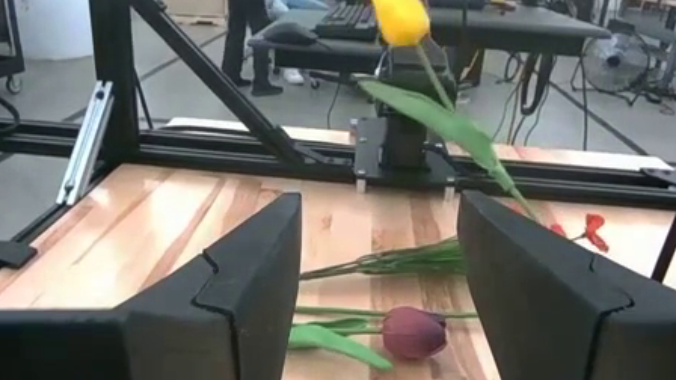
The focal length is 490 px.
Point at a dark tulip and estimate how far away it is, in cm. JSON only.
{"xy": [412, 329], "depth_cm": 34.5}
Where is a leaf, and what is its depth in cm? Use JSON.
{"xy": [311, 337], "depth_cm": 34.7}
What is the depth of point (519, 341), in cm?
7.9
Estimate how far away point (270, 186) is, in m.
0.593
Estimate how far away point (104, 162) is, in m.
0.603
